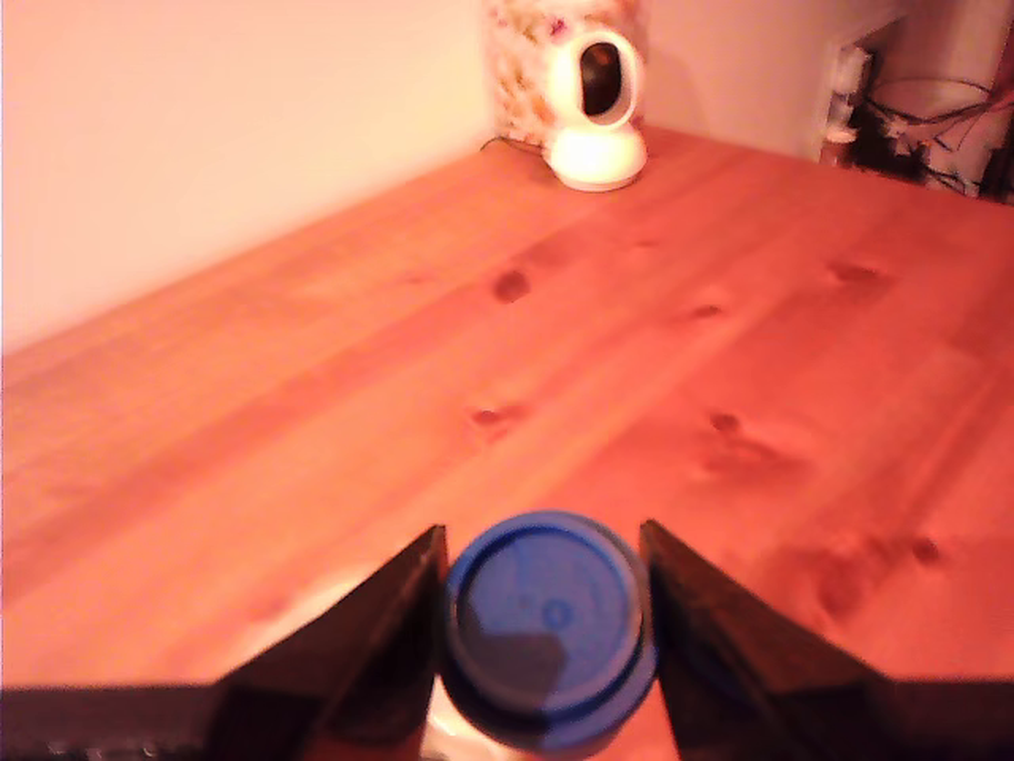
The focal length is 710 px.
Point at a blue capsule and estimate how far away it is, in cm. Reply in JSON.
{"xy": [545, 628], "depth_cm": 10.9}
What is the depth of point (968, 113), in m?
1.208
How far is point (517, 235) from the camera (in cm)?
56.9
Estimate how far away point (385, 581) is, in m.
0.104
